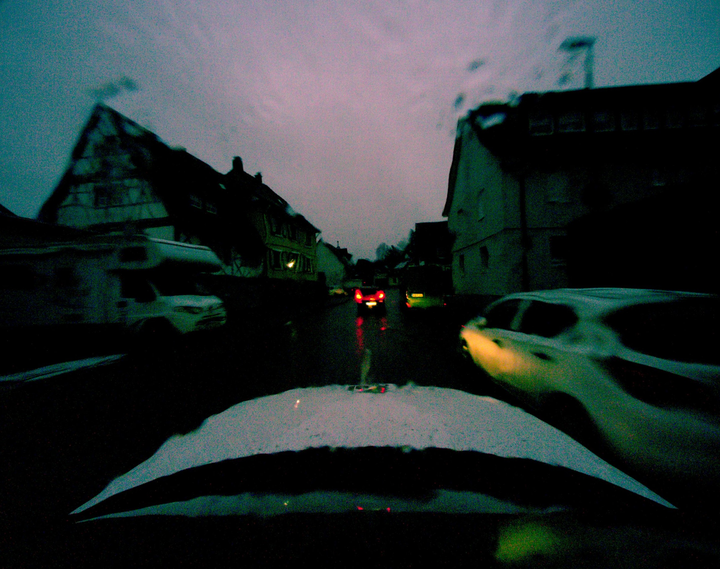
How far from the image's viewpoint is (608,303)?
7.03ft

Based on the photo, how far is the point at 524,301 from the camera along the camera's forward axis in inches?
125

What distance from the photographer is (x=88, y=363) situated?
5513mm

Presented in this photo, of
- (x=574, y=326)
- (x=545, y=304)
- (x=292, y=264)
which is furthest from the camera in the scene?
(x=292, y=264)

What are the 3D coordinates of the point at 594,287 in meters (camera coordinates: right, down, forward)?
(2.40, 0.05, 2.82)

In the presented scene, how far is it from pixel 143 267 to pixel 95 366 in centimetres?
264

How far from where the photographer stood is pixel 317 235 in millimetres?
29810

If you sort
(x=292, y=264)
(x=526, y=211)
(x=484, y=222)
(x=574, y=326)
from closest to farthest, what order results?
1. (x=574, y=326)
2. (x=526, y=211)
3. (x=484, y=222)
4. (x=292, y=264)

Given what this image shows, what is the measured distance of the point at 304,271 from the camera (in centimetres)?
2719

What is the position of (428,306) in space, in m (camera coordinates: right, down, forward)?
(3.01, 1.13, 12.82)

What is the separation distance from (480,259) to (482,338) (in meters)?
10.7

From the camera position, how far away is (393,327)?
9.55 meters

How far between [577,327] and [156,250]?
856cm

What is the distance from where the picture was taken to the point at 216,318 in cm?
798

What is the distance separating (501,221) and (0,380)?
14.3 metres

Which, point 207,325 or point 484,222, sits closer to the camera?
point 207,325

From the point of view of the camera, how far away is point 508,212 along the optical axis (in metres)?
10.9

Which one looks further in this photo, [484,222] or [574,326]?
[484,222]

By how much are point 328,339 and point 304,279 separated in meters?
20.1

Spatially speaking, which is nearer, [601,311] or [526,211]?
[601,311]

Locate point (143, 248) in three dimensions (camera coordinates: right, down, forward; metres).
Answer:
(-5.67, -0.87, 6.89)

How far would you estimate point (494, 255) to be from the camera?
1193 cm

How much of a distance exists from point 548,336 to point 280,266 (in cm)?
2213
